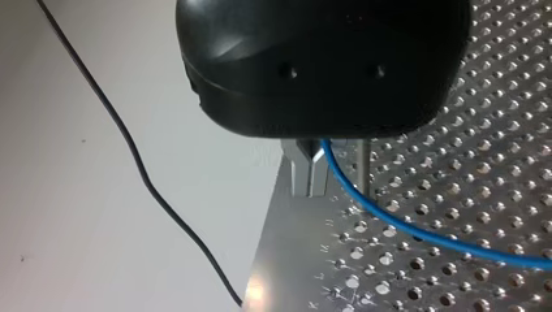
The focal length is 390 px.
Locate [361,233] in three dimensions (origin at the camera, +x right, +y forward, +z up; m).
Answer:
(0.058, 0.286, -0.047)

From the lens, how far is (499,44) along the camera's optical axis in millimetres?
343

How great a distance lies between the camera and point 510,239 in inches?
10.40

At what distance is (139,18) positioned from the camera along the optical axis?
1394 mm

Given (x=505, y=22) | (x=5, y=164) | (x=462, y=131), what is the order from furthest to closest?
(x=5, y=164)
(x=505, y=22)
(x=462, y=131)

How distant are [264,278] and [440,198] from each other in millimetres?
140

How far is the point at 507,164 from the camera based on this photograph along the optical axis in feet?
0.951

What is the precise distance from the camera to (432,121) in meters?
0.319

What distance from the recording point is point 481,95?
0.322 meters

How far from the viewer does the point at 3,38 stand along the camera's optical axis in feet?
5.057

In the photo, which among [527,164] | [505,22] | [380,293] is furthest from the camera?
[505,22]

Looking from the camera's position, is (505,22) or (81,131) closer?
(505,22)

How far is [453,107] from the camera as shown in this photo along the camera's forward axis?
1.057ft

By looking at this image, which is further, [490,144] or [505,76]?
[505,76]

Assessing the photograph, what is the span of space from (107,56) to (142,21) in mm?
180

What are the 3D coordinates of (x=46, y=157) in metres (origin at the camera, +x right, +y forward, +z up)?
(-0.700, 1.186, 0.031)

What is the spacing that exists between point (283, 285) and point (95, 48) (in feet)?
4.395

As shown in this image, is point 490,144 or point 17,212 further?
point 17,212

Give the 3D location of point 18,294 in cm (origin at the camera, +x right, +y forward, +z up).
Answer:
(-64.5, 97.5, -31.2)

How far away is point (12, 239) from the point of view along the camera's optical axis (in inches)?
41.62

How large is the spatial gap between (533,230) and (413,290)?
0.293ft

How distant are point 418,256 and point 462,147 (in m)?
0.095

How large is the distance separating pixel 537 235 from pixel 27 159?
132.3cm
